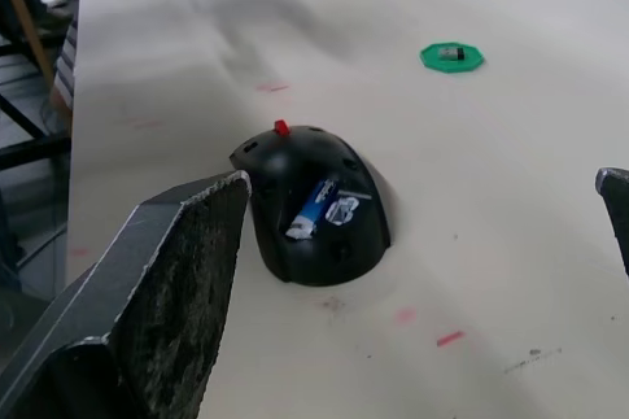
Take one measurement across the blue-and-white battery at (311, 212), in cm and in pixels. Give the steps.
Real size ≈ 3.1 cm
Edges: (295, 239), (331, 180)
Apparent size = sqrt((331 - 295)^2 + (239 - 180)^2) = 69 px
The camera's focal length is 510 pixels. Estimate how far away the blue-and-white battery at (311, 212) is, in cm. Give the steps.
Depth = focal length * real size / apparent size = 510 * 3.1 / 69 = 22.9 cm
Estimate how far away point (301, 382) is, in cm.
18.5
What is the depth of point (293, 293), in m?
0.22
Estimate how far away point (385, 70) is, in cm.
39.3
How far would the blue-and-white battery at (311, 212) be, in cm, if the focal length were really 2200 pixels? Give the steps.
Depth = focal length * real size / apparent size = 2200 * 3.1 / 69 = 98.8 cm
